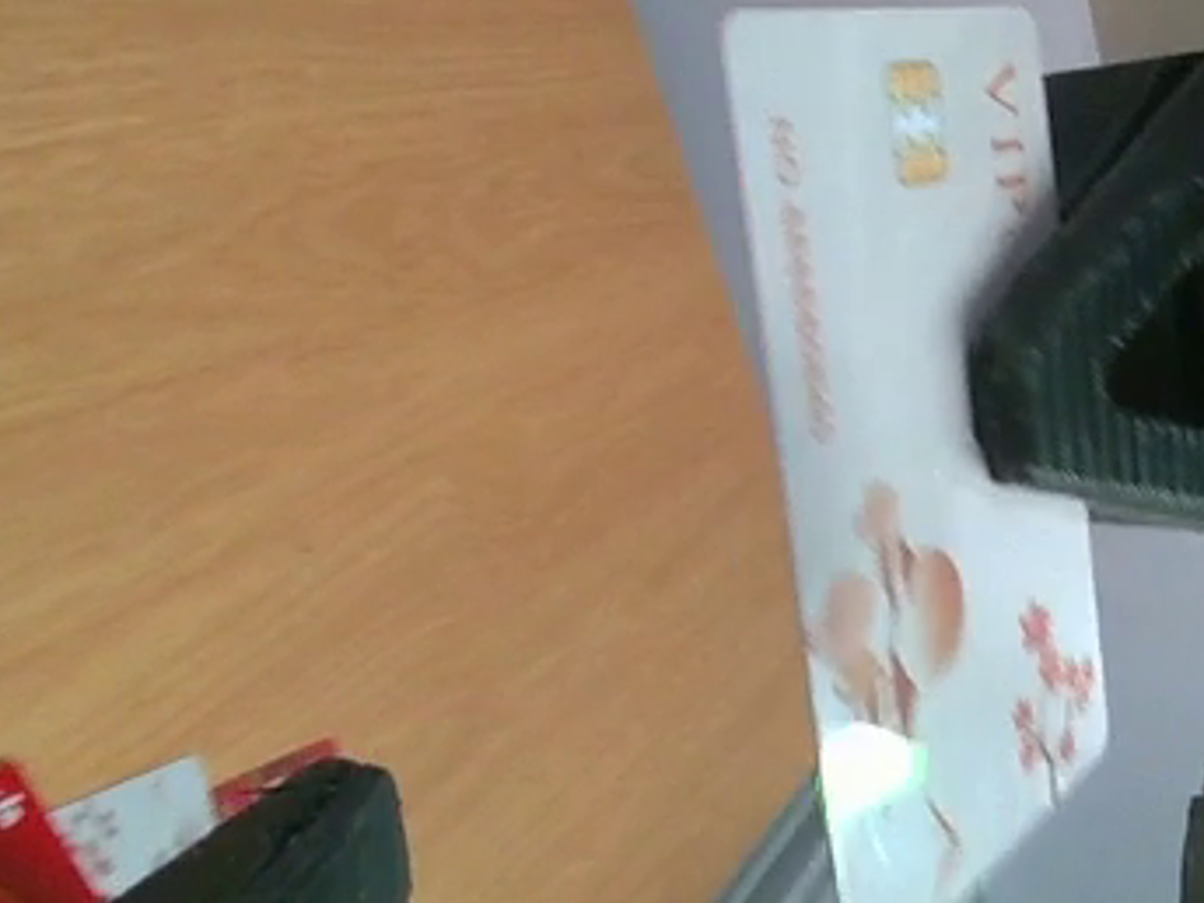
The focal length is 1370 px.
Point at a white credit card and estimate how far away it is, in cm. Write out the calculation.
Position in the image: (890, 145)
Edges: (876, 11), (976, 884)
Span in pixels = sqrt((976 - 876)**2 + (884 - 11)**2) = 879 px
Physical span ~ 8.5 cm
Depth = focal length * physical span / span in pixels = 1370 * 8.5 / 879 = 13.2 cm
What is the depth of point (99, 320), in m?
0.425
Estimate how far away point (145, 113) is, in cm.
45.9
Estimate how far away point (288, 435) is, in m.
0.482
